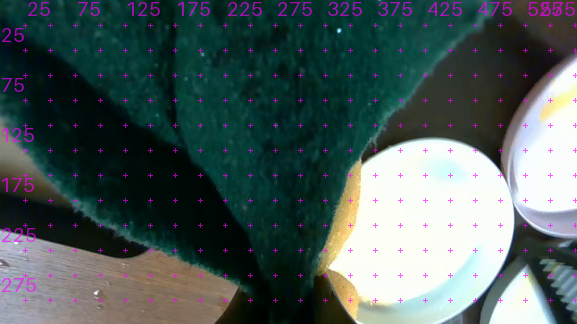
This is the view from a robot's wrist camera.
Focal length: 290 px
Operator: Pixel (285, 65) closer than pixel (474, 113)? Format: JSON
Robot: {"value": true}
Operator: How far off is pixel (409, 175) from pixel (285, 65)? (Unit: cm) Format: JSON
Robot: {"value_cm": 22.7}
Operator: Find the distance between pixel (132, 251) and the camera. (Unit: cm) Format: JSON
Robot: {"value_cm": 24.1}
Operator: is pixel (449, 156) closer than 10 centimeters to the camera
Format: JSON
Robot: {"value": false}
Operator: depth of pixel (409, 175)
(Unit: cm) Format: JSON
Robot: {"value_cm": 26.4}
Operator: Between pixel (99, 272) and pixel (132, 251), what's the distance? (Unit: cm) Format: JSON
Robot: {"value_cm": 3.4}
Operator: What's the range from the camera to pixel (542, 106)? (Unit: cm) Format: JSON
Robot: {"value_cm": 26.0}
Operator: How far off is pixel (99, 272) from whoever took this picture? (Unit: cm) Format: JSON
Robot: {"value_cm": 24.2}
